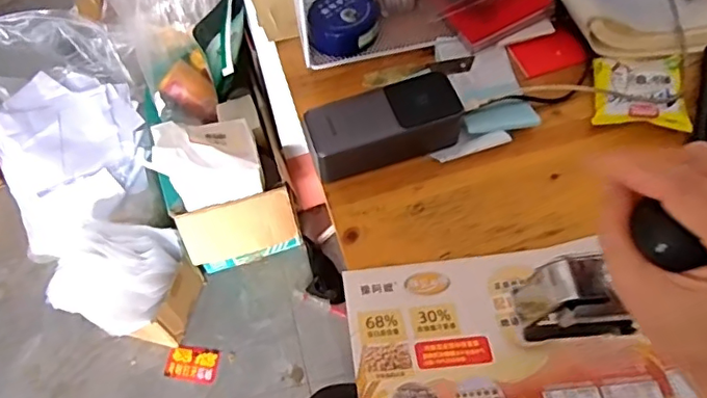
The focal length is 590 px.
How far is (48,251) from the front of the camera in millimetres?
982

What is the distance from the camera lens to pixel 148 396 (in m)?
0.93

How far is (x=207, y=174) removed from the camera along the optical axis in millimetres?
808

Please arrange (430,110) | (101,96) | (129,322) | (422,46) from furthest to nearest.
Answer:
(101,96)
(129,322)
(422,46)
(430,110)

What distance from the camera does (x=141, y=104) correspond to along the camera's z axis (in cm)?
96.6

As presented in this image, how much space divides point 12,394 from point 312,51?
779mm

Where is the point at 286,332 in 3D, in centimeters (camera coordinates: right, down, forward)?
(-11.8, 22.7, 99.0)

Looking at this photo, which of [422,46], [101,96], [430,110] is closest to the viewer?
[430,110]

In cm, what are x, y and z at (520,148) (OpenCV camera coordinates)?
(13.9, -4.4, 53.9)

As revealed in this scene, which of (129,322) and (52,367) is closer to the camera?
(129,322)

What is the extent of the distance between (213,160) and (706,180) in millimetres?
627

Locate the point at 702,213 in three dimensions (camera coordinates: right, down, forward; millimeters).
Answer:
(137, 6, 263)

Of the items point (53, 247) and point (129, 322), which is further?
point (53, 247)

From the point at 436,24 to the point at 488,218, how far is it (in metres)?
0.21

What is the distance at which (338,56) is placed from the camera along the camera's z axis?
601mm

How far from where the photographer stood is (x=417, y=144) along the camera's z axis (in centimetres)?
54.2

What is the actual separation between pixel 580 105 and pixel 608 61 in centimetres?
5.4

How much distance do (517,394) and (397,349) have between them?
0.09 m

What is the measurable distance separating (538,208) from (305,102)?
0.782ft

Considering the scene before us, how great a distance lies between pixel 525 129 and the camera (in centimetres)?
54.0

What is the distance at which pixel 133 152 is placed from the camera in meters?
0.94

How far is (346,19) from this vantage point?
58.9 centimetres

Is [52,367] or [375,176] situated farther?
[52,367]
